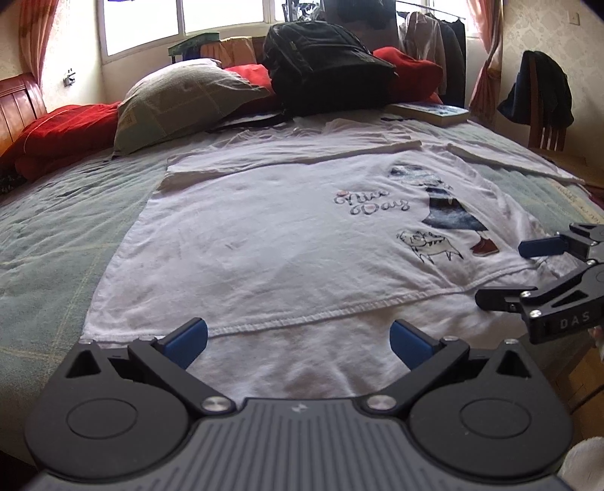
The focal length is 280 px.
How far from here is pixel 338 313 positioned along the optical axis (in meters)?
0.180

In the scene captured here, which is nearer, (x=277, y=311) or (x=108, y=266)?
(x=277, y=311)

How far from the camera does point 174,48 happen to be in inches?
58.20

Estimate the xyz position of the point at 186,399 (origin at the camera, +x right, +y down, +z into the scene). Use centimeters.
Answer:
(-2.9, 3.7, 6.1)

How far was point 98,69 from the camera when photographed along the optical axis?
160.1 cm

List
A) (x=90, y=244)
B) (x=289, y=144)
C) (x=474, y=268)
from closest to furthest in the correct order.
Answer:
(x=474, y=268) < (x=90, y=244) < (x=289, y=144)

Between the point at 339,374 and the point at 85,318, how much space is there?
196 millimetres

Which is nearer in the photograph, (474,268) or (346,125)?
(474,268)

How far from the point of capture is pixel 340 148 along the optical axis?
41.9 centimetres

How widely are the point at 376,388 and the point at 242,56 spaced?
1.961 meters

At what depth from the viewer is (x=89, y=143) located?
0.670m

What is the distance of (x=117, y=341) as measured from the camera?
156mm

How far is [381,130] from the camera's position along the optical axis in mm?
519

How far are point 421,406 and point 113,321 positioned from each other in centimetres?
20.3

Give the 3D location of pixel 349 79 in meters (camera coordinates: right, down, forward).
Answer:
(0.127, -0.447, 0.611)

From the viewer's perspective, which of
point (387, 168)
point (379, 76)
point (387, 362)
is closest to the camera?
point (387, 362)

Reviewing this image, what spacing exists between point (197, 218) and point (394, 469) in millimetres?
278

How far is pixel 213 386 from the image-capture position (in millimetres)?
142

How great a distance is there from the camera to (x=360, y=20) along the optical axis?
4.477 feet

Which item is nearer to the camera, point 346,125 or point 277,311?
point 277,311

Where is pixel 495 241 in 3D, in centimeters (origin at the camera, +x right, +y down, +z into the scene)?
(19.4, -1.3, 22.9)

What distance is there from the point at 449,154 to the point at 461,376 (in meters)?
0.407
